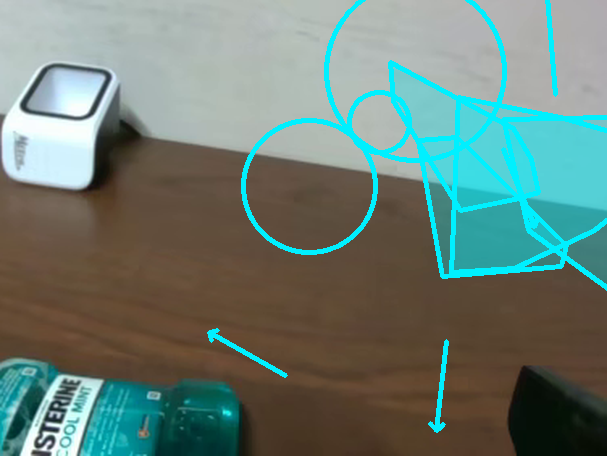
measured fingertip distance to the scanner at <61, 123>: 0.42 metres
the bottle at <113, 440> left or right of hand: Left
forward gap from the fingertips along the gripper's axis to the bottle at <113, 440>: 0.10 metres
